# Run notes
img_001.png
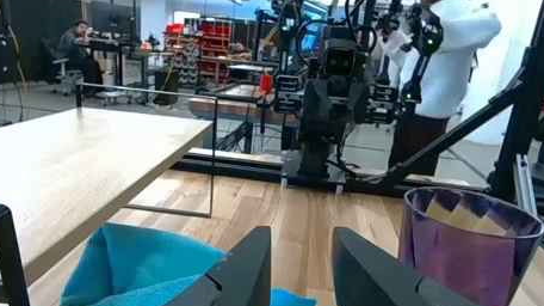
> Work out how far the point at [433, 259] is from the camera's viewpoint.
Around 251 millimeters
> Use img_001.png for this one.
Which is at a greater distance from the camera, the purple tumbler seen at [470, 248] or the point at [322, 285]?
The point at [322, 285]
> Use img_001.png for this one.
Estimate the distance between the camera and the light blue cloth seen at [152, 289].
Around 331 millimeters
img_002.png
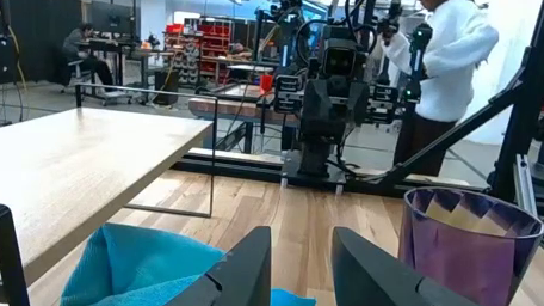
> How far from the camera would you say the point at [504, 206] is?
Around 283 millimeters
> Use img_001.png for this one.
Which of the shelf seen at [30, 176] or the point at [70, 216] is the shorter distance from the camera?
The point at [70, 216]
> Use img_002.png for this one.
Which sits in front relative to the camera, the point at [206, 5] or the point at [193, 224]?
The point at [193, 224]
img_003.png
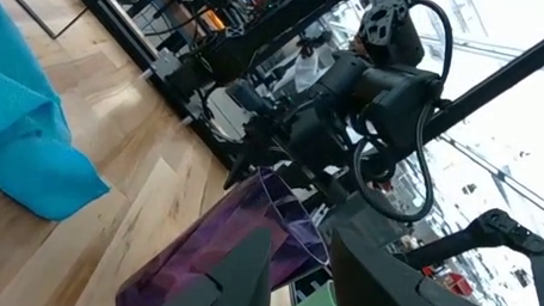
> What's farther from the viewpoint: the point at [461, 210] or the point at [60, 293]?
The point at [461, 210]
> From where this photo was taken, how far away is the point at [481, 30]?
Around 3969 millimeters
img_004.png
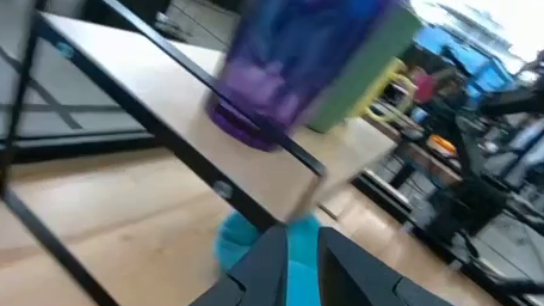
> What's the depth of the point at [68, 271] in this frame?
Around 277 millimeters
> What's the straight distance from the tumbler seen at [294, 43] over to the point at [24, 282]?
Around 235 millimeters
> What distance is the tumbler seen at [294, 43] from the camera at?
Around 229 millimeters
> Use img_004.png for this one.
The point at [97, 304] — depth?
Around 266 millimeters
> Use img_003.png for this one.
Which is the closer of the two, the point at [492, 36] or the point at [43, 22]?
The point at [43, 22]
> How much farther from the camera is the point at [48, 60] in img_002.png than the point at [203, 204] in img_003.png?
4337 millimeters
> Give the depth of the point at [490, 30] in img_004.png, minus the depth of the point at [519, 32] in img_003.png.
837 millimeters
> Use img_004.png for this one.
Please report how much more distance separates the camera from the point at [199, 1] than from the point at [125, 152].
Around 5211 millimeters
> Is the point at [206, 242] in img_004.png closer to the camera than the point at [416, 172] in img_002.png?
Yep
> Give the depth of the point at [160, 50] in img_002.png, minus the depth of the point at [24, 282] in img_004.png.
4433 millimeters
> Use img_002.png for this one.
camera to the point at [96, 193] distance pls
Around 269 millimeters
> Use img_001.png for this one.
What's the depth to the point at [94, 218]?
Around 239 millimeters
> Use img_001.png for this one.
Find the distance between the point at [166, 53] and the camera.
Around 4731 millimeters
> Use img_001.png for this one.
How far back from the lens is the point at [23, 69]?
Around 4916 millimeters
